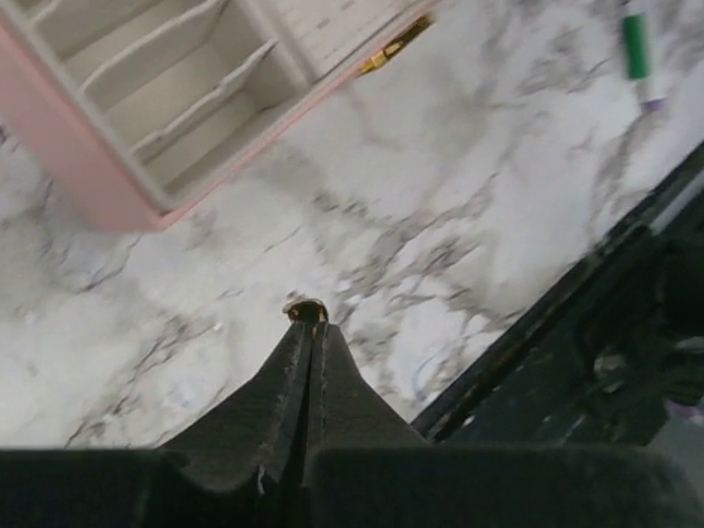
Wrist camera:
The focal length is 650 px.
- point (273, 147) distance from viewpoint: 29.0 centimetres
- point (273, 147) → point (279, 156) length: 0.5 centimetres
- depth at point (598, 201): 42.2 centimetres
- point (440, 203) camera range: 34.6 centimetres
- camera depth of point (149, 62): 19.5 centimetres
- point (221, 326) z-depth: 27.9 centimetres
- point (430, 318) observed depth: 34.4 centimetres
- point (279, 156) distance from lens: 29.2 centimetres
